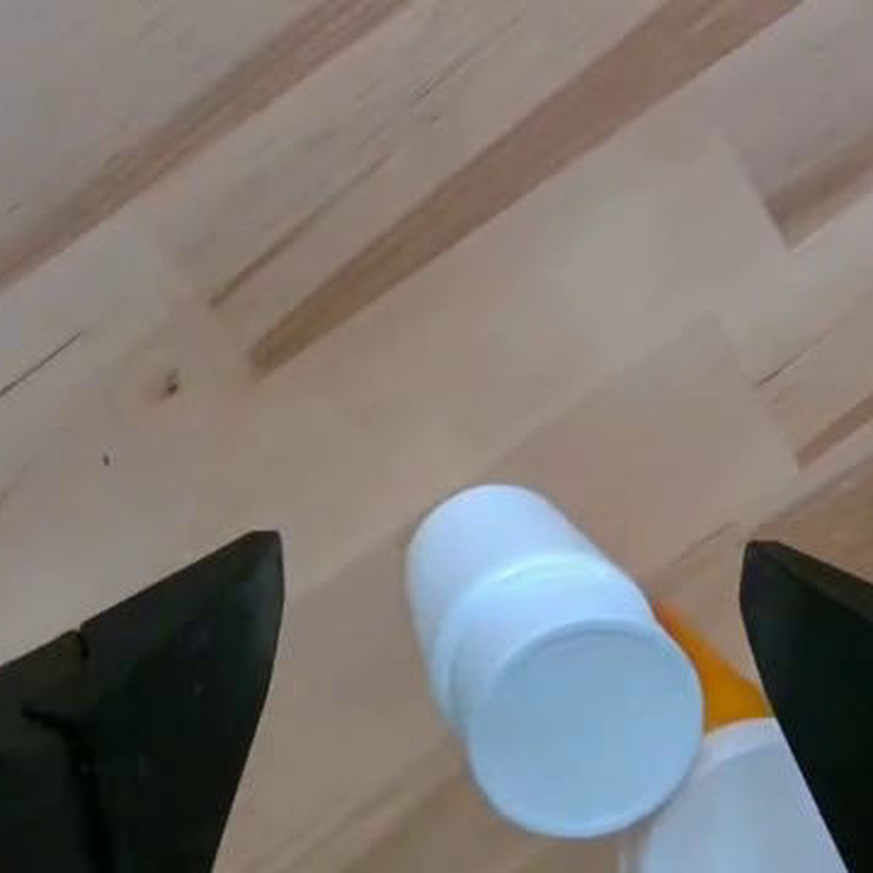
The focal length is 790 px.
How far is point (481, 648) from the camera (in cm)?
11.5
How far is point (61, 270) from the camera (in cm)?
15.6
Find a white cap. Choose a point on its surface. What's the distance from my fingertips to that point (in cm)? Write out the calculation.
Where the fingertips would meet: at (526, 580), depth ≈ 11.0 cm
White cap: at (558, 670), depth ≈ 11.0 cm
Ahead = object depth - fingertip depth = 11.0 - 11.0 = 0.0 cm
Right of the fingertips ≈ 0.5 cm
Down from the fingertips ≈ 1.3 cm
Distance = sqrt(ahead^2 + right^2 + down^2) = sqrt(0.0^2 + 0.5^2 + 1.3^2) = 1.4 cm
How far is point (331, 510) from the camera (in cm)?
17.2
